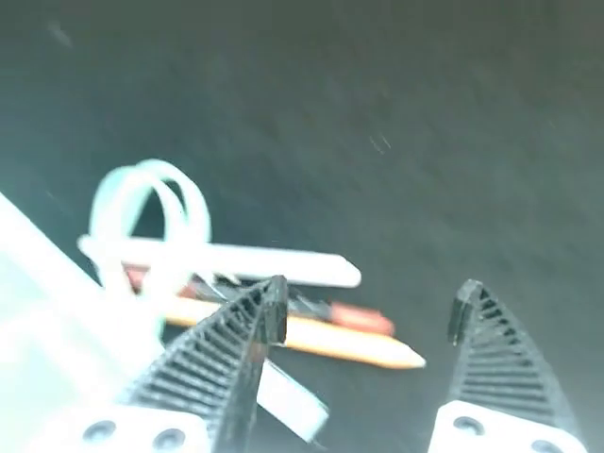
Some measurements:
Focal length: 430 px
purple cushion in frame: No
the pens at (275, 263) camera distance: 9 inches
